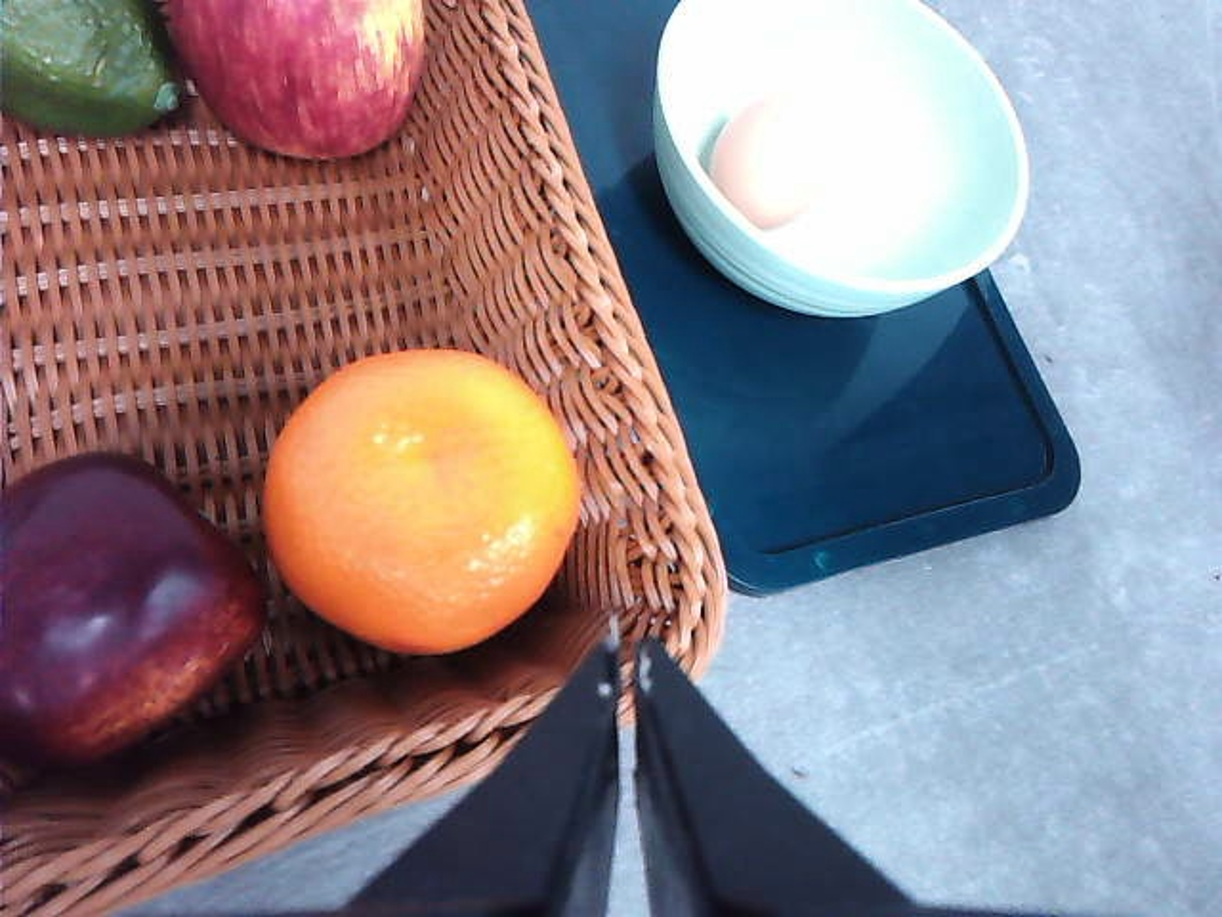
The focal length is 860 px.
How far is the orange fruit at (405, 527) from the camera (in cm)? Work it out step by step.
True size: about 7.3 cm
Opposite edges: (353, 633), (488, 361)
Size in pixels = sqrt((488 - 353)^2 + (633 - 361)^2) = 304 px
Depth = focal length * true size / size in pixels = 860 * 7.3 / 304 = 20.7 cm
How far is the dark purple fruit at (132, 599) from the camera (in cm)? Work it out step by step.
True size: about 5.9 cm
Opposite edges: (132, 459), (132, 740)
Size in pixels = 740 - 459 = 281 px
Depth = focal length * true size / size in pixels = 860 * 5.9 / 281 = 18.1 cm
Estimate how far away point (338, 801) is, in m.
0.177
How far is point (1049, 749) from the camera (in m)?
0.303
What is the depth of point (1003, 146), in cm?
31.9
